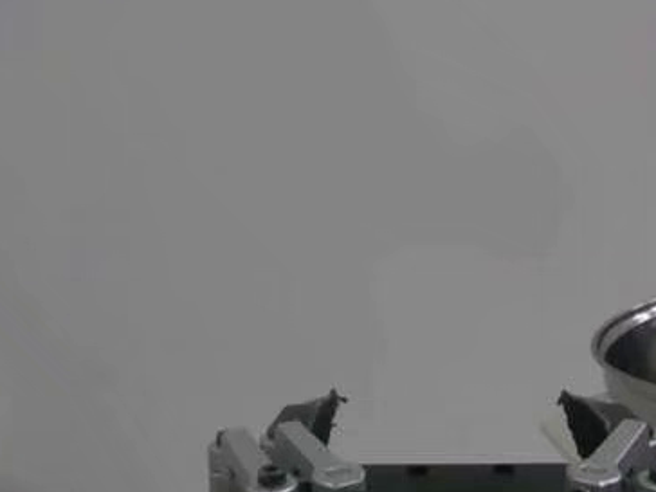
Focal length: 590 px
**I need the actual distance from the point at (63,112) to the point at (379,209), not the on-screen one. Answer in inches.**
It comes to 13.2 in.

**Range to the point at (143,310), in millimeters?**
Approximately 665 mm.

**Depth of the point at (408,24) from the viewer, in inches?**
Close to 24.6 in.

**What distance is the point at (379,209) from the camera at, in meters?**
Approximately 0.641 m.

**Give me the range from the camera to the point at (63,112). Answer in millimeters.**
Maybe 652 mm.

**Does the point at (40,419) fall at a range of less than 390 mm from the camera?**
no

